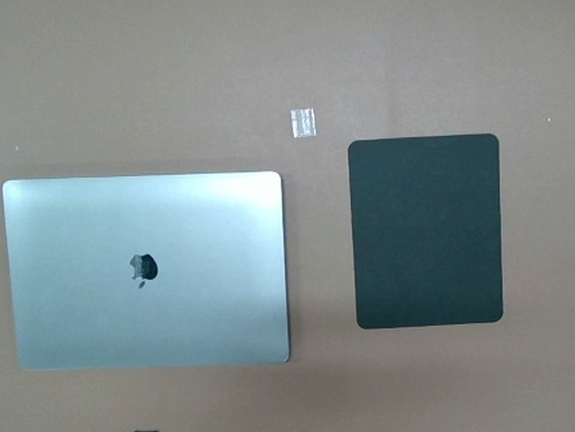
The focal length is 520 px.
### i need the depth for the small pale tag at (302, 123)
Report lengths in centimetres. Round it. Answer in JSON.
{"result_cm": 56}

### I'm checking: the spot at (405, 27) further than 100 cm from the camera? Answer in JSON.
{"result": false}

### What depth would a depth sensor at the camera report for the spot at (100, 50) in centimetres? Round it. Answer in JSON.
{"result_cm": 59}

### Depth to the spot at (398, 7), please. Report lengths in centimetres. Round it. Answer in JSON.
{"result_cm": 55}

